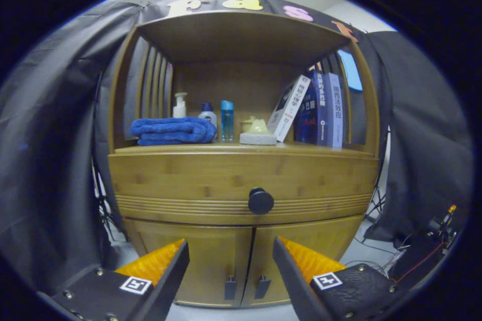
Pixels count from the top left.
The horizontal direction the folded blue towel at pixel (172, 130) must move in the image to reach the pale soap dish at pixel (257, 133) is right.
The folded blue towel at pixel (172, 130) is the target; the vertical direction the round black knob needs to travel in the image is up.
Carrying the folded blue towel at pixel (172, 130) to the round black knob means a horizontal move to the right in the frame.
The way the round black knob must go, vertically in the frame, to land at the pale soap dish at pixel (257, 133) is up.
